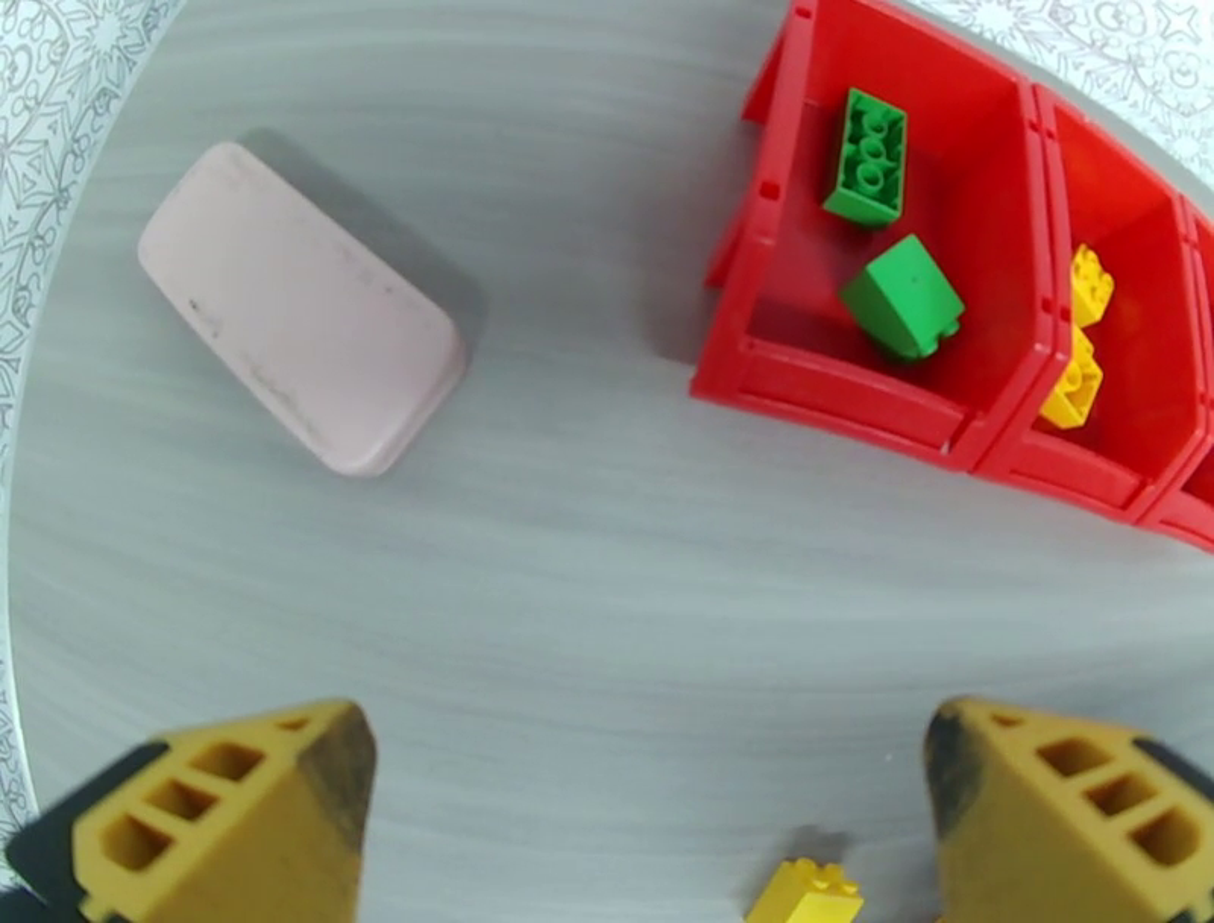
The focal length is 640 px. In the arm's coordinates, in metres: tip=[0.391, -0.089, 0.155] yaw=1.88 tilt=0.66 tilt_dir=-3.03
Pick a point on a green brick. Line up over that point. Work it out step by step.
Green brick: pixel (903, 302)
Going straight down, the gripper lands at: (579, 635)
Offset right in the picture: about 0.121 m
Offset up in the picture: about 0.126 m
Picture right, in the arm's axes = (cos(yaw), sin(yaw)) = (cos(1.88), sin(1.88)) = (-0.304, 0.953)
Picture up, in the arm's axes = (-sin(yaw), cos(yaw)) = (-0.953, -0.304)
Move = offset right * picture right + offset up * picture up = 0.121 * (-0.304, 0.953) + 0.126 * (-0.953, -0.304) = (-0.157, 0.077) m
Goal = tip + move = (0.391, -0.089) + (-0.157, 0.077) = (0.234, -0.012) m
Distance to move = sqrt((-0.157)^2 + 0.077^2) = 0.175 m
Already lined up (within 0.02 m)? 0.175 >= 0.02, so no
